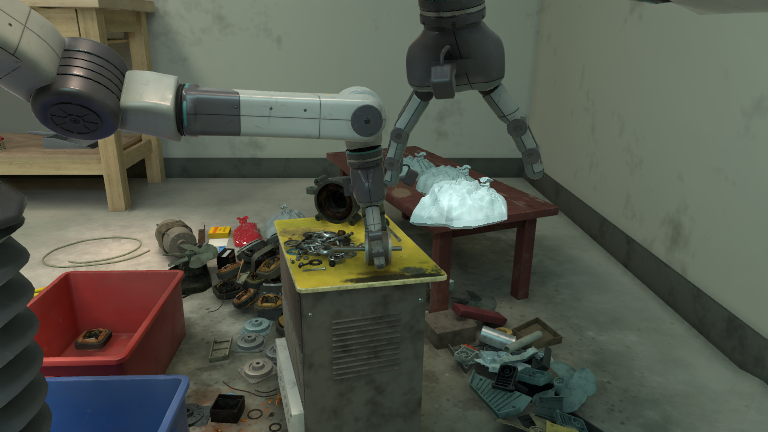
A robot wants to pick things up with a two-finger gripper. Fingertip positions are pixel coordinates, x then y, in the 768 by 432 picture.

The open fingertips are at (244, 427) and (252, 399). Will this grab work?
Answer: No

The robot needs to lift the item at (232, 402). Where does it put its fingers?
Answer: [[207, 412], [251, 407]]

